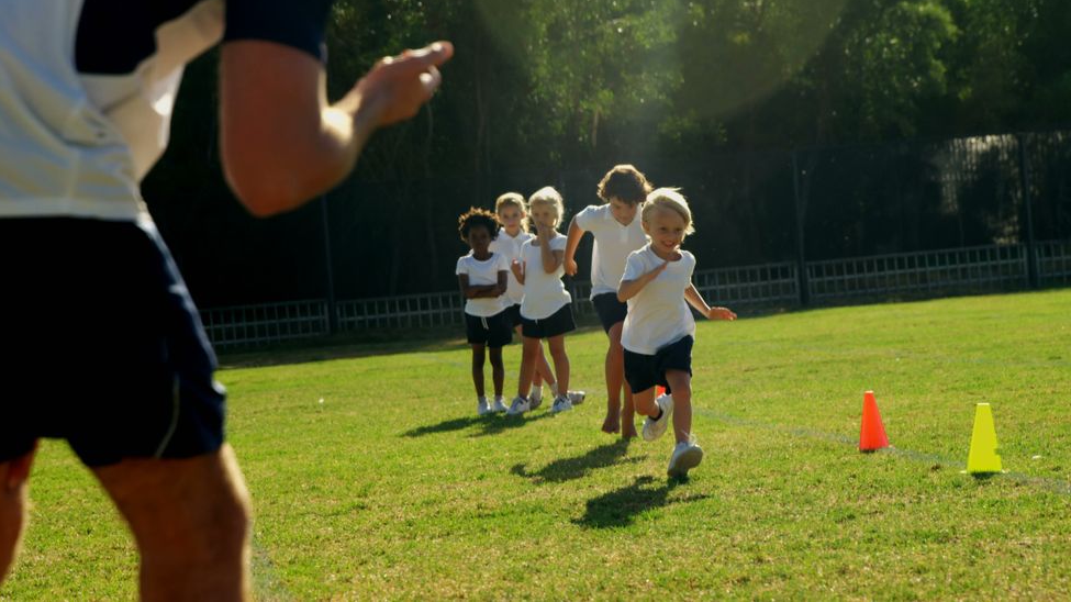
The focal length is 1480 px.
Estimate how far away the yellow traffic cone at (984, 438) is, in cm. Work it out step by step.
Edge pixels: (980, 402), (984, 473)
True size: about 33.3 cm
Size in the image = sqrt((984 - 980)^2 + (473 - 402)^2) = 71 px
Distance from the camera = focal length * true size / size in the image = 1480 * 33.3 / 71 = 694.1 cm
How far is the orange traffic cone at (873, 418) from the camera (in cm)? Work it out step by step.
Edge pixels: (865, 391), (879, 449)
True size: about 32.0 cm
Size in the image = sqrt((879 - 865)^2 + (449 - 391)^2) = 60 px
Distance from the camera = focal length * true size / size in the image = 1480 * 32.0 / 60 = 789.3 cm
